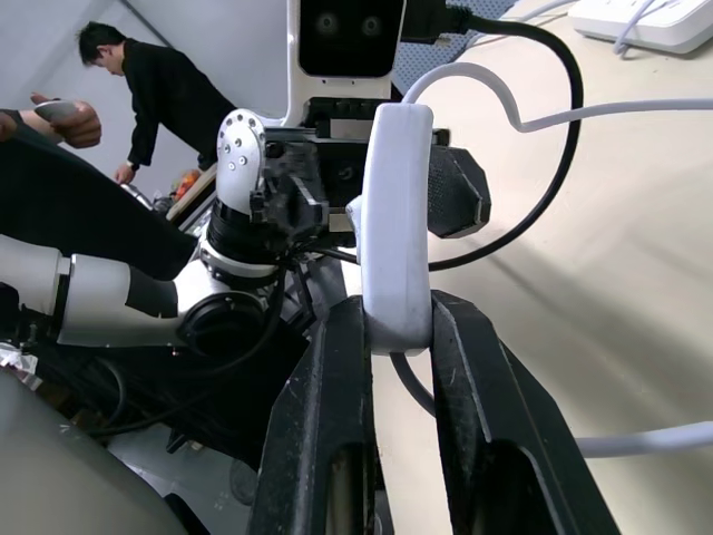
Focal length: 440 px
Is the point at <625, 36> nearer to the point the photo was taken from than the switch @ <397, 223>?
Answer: no
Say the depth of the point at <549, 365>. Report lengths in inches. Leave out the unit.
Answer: 9.7
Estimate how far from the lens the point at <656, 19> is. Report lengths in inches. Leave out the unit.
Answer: 14.0
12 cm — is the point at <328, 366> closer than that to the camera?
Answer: yes
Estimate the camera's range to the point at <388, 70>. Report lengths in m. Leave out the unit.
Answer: 0.187
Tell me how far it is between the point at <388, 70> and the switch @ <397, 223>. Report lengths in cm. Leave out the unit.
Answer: 12.4
